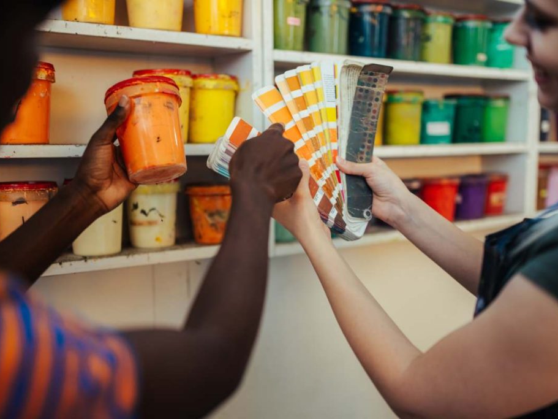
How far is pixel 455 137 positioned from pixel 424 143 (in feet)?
0.65

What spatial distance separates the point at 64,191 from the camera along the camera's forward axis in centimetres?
114

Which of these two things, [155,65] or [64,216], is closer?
[64,216]

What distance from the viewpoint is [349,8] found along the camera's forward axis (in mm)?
1785

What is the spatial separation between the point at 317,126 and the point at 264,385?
1.06 m

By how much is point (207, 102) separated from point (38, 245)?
26.0 inches

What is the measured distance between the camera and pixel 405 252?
2303 mm

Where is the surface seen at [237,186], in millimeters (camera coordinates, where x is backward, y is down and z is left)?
(-834, -35, 62)

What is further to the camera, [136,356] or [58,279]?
[58,279]

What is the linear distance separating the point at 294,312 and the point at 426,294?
66 cm

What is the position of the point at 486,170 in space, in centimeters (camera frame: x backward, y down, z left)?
(-246, -17, -90)

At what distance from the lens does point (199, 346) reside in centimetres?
60

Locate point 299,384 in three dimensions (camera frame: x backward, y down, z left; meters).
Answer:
(-2.01, 0.63, -0.07)

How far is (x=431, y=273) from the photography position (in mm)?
2370

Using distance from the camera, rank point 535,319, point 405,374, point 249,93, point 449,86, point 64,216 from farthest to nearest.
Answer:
point 449,86
point 249,93
point 64,216
point 405,374
point 535,319

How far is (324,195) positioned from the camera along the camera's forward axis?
122 cm

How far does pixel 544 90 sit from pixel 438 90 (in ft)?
4.94

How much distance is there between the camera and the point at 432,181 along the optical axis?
2.07 meters

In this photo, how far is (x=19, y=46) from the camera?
24.6 inches

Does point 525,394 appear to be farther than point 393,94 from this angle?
No

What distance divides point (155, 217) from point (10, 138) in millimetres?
416

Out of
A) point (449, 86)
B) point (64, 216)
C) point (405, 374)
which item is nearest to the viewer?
point (405, 374)

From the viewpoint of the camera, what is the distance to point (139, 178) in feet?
3.96
